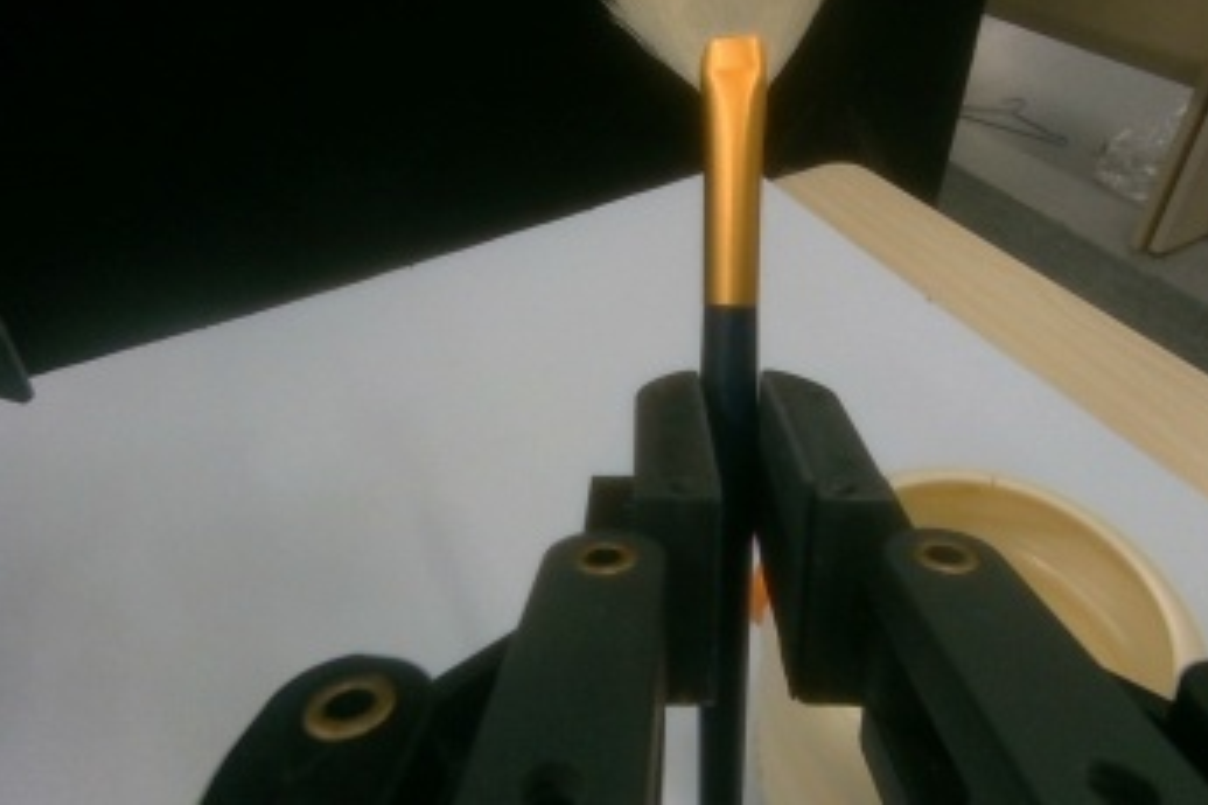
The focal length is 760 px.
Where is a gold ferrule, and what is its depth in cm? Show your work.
Pixel: (733, 75)
Opposite edges: (733, 40), (733, 306)
Span in the image = 306 - 40 = 266 px
Physical span: about 3.0 cm
Depth = focal length * physical span / span in the image = 760 * 3.0 / 266 = 8.6 cm
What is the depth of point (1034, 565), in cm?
21.4
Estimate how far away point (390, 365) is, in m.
0.413
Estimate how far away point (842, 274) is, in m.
0.452
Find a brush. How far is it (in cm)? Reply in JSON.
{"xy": [712, 15], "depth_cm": 8.7}
